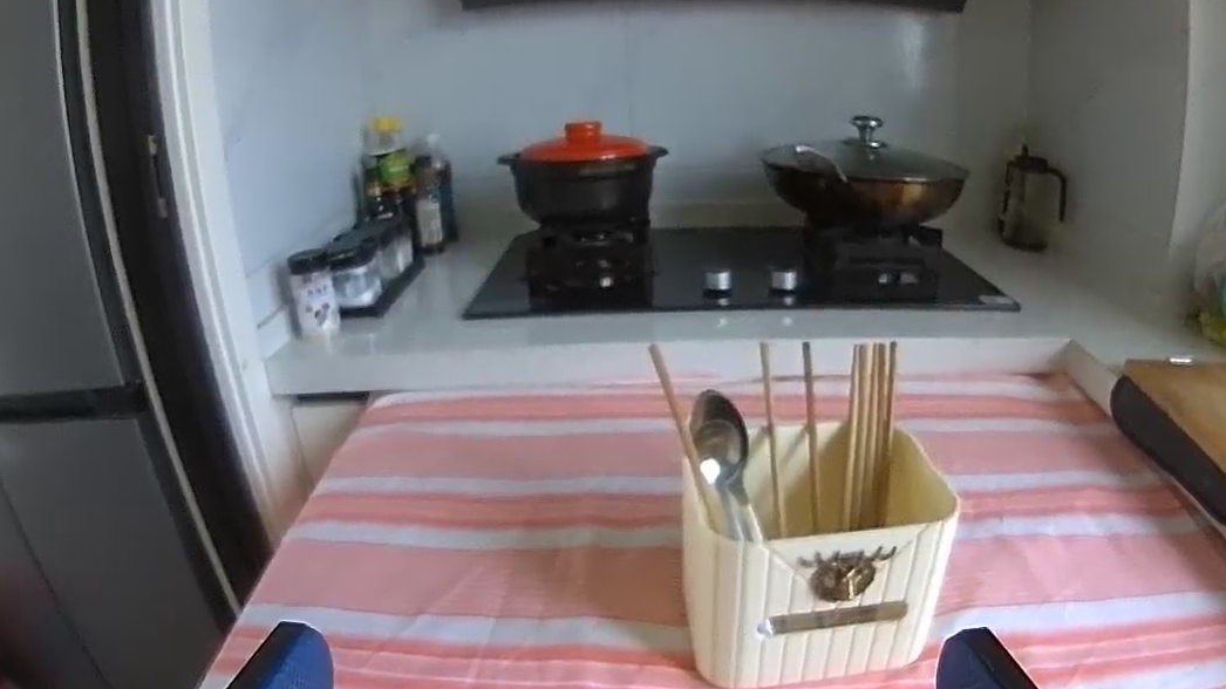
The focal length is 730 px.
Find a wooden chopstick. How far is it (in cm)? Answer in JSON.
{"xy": [776, 482], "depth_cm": 50.2}
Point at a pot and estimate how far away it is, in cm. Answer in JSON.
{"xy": [587, 176], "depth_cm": 96.8}
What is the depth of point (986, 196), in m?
1.283
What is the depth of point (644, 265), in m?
1.043
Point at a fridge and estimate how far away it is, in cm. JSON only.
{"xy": [40, 281], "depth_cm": 72.5}
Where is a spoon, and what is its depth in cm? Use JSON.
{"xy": [717, 429], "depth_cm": 48.1}
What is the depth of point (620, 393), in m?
0.830
